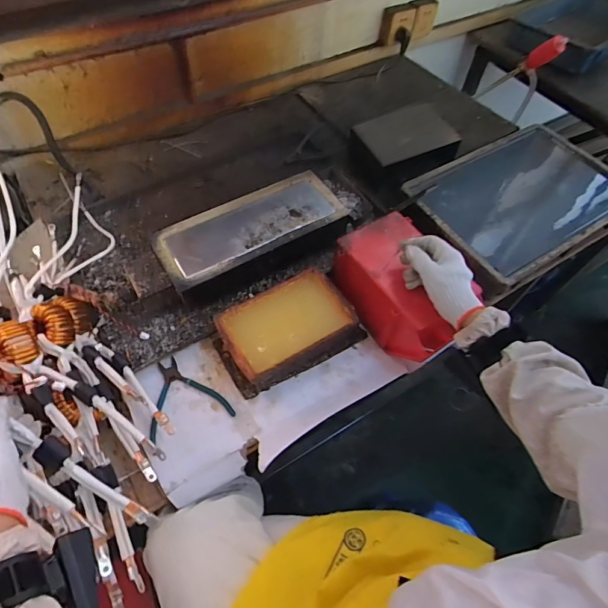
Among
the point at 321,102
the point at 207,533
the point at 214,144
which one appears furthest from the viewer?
the point at 321,102

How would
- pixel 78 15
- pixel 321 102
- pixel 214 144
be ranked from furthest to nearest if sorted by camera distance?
pixel 321 102, pixel 214 144, pixel 78 15

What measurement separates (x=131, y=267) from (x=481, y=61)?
1431 millimetres

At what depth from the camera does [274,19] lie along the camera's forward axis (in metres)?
0.99

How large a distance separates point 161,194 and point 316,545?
2.356ft

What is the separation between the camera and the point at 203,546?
1.716 feet

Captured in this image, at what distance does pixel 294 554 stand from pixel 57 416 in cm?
35.8

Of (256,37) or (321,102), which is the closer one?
(256,37)

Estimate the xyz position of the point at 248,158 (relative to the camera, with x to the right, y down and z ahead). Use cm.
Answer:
(-13.2, -34.4, 93.3)

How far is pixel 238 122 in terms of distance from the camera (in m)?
1.04

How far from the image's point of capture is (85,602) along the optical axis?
333 mm

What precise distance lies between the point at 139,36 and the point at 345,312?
2.481ft

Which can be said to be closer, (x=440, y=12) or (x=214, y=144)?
(x=214, y=144)

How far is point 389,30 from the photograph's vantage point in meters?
1.18

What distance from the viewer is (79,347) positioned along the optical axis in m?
0.60

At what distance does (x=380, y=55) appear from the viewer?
121.4 centimetres

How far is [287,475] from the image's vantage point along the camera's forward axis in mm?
1333

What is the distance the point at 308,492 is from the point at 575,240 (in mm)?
1057

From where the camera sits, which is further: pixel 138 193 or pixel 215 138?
pixel 215 138

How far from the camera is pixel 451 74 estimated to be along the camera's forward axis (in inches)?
59.62

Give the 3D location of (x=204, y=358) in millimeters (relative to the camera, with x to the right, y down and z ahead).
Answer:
(-165, 91, 657)

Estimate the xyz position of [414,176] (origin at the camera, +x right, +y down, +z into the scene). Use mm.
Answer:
(251, -291, 896)

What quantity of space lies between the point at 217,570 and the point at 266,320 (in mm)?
344
